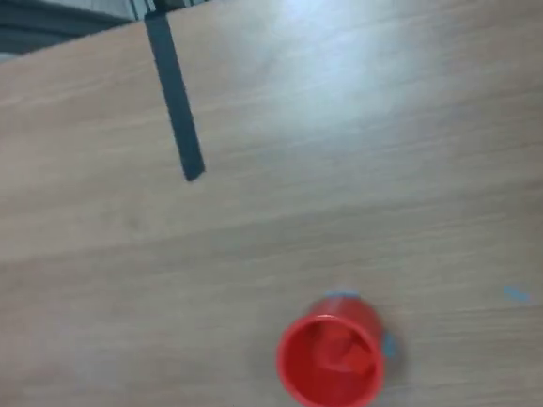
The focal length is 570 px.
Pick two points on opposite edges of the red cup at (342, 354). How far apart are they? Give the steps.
Physical span ≈ 9.2 cm
Opposite edges: (277, 354), (381, 354)
Span in the image = 381 − 277 = 104 px
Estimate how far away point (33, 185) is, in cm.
62.0
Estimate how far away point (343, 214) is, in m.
0.545
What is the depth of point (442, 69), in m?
0.494
